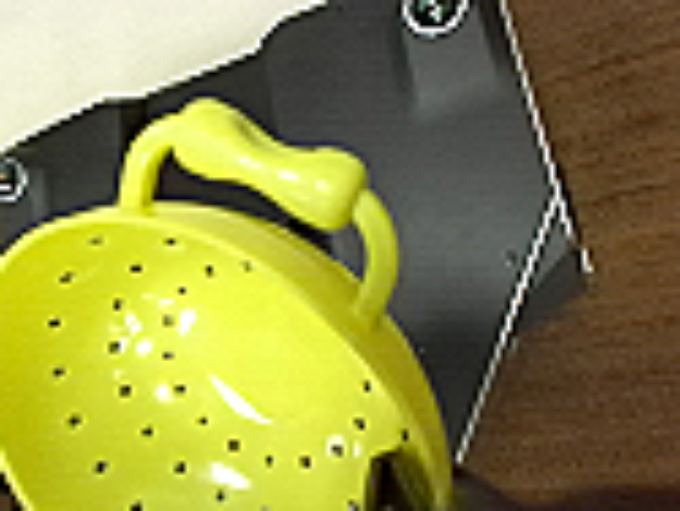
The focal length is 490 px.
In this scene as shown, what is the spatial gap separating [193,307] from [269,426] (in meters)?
0.047

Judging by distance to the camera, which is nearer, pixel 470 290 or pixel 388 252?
pixel 388 252

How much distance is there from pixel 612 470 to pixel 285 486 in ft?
1.775

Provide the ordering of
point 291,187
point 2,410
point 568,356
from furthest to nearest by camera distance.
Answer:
point 568,356
point 2,410
point 291,187

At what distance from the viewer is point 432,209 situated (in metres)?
0.415

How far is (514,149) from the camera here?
0.401 m

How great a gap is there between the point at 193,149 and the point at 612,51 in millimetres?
490

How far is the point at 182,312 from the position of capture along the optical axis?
0.533 ft

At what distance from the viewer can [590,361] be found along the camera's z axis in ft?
1.667

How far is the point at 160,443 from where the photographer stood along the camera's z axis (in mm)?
163

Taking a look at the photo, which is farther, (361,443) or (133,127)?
(133,127)

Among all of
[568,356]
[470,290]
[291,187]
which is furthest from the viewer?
[568,356]

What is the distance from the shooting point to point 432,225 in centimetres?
41.2

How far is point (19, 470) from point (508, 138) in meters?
0.383

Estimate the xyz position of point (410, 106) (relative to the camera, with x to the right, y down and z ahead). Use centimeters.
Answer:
(6.2, -13.2, 43.4)

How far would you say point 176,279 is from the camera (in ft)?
0.512

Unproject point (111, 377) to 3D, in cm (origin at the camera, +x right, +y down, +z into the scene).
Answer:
(-7.5, 4.0, 16.1)

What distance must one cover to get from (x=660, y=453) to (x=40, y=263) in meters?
0.633

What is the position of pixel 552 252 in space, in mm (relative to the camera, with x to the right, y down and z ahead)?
(166, -2, 387)

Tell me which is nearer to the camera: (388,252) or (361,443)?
(388,252)

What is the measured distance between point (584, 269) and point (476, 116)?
0.594ft

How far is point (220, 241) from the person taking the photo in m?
0.117

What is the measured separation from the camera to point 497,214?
39.6 cm
